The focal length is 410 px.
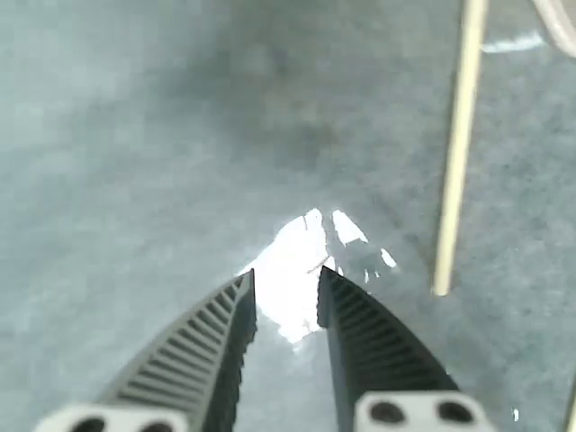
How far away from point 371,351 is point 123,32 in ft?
0.45

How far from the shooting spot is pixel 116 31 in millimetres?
150

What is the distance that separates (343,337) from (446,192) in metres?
0.10

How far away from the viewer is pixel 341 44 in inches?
5.93

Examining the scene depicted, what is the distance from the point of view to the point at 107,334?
20.2cm

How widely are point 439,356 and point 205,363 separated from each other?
15.5cm

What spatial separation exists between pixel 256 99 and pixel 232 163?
0.091 feet

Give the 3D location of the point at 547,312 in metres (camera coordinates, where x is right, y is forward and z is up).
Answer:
(0.125, 0.195, -0.046)

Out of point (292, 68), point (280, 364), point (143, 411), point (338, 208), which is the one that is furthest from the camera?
point (280, 364)

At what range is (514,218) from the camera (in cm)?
17.7

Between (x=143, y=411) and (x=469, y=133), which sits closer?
(x=143, y=411)

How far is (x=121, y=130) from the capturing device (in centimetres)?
16.4

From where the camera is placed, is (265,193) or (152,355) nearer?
(152,355)

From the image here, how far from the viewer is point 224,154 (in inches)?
6.59

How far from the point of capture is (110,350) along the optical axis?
205mm

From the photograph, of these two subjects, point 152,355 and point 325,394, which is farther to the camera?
point 325,394

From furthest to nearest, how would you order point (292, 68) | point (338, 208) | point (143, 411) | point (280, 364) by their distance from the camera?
point (280, 364)
point (338, 208)
point (292, 68)
point (143, 411)

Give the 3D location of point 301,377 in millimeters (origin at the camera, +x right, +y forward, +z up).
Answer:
(8, 210, -83)

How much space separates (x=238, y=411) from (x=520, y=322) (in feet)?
0.49

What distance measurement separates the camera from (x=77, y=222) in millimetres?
180

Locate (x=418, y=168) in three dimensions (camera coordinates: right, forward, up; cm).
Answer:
(5.5, 16.9, 2.0)

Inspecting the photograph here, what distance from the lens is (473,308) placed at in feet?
0.64

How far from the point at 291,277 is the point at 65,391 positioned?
0.14 meters
